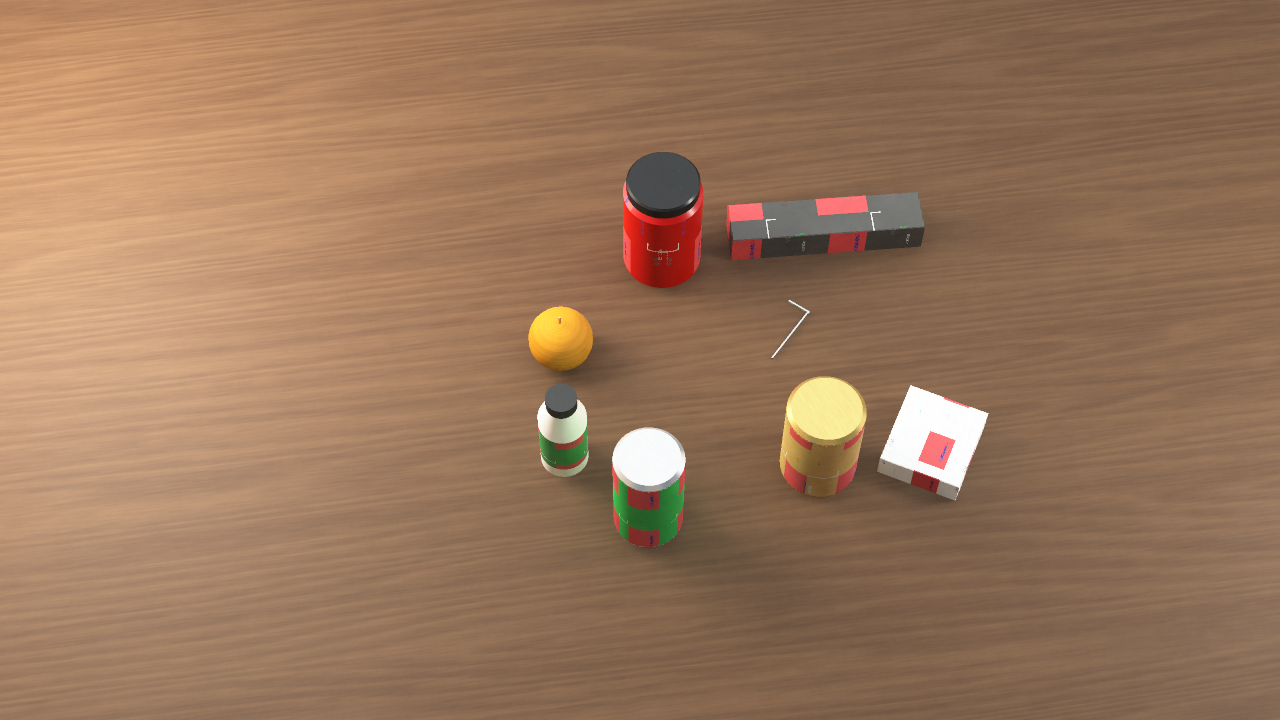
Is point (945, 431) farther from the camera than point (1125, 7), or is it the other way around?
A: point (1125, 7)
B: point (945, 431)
A

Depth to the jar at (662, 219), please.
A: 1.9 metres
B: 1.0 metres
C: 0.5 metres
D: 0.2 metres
A

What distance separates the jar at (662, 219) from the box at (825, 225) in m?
0.2 metres.

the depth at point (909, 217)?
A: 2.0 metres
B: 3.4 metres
A

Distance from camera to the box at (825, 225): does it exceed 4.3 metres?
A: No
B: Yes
A

